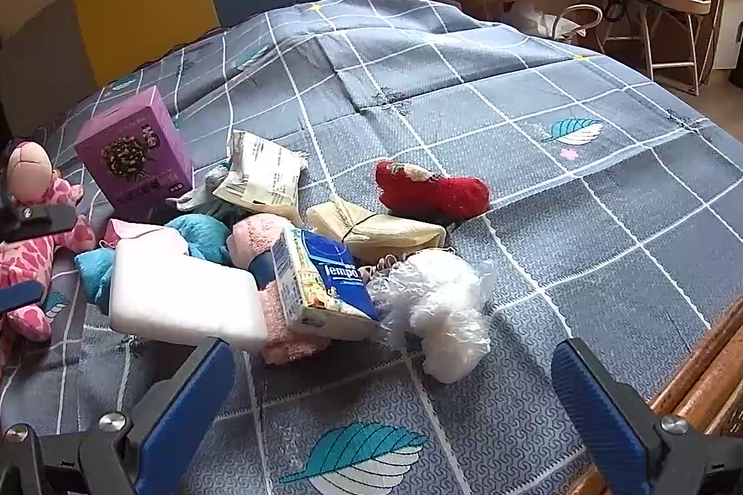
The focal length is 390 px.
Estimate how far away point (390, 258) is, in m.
0.266
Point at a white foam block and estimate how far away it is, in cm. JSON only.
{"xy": [168, 297], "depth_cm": 18.5}
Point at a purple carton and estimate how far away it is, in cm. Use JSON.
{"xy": [129, 148], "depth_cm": 33.3}
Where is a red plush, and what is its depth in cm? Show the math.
Position in the image: (412, 191)
Opposite edges: (378, 186), (488, 204)
Apparent size = √((488 − 378)² + (204 − 186)²) = 111 px
Physical size ≈ 9.0 cm
Distance = focal length × physical size / apparent size = 390 × 9.0 / 111 = 31.6 cm
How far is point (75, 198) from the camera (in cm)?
42.3
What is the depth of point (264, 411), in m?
0.217
